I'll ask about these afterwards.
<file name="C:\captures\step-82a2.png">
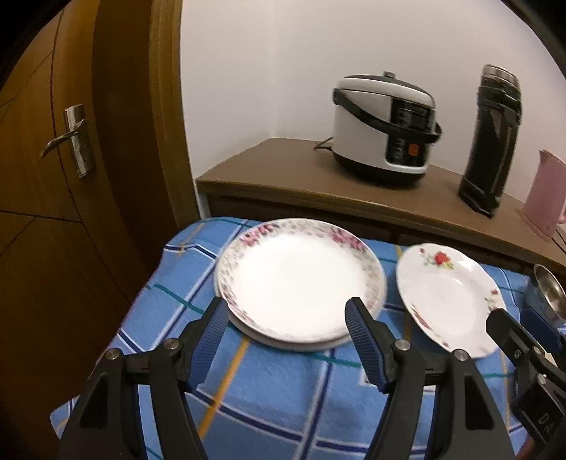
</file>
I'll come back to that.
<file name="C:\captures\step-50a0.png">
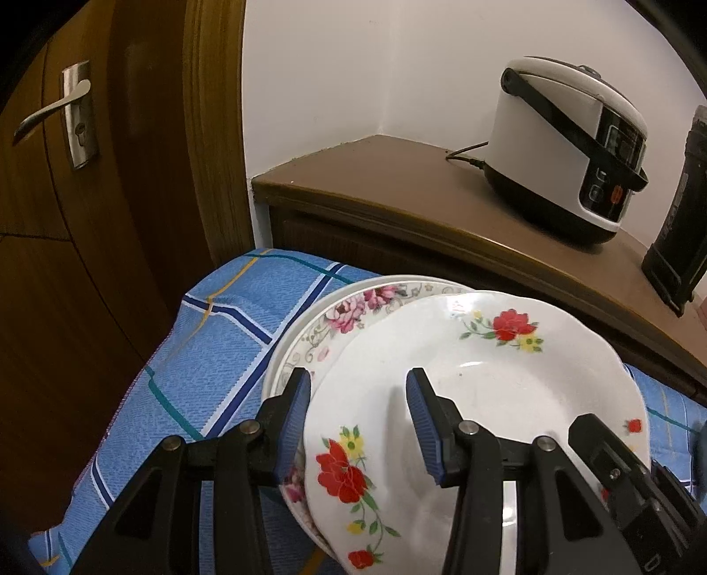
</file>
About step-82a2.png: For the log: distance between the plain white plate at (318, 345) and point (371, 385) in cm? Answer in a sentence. The estimated distance from point (371, 385) to the plain white plate at (318, 345) is 6.3 centimetres.
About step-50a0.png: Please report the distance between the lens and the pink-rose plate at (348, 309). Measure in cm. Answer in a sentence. The estimated depth of the pink-rose plate at (348, 309) from the camera is 15.5 centimetres.
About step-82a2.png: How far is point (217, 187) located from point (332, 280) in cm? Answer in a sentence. In the real scene, point (217, 187) and point (332, 280) are separated by 26.9 centimetres, point to point.
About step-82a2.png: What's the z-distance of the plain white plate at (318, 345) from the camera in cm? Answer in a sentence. Relative to the camera, the plain white plate at (318, 345) sits at a depth of 17.5 centimetres.
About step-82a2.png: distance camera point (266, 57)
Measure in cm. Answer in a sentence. The distance between the lens and point (266, 57) is 47.7 centimetres.
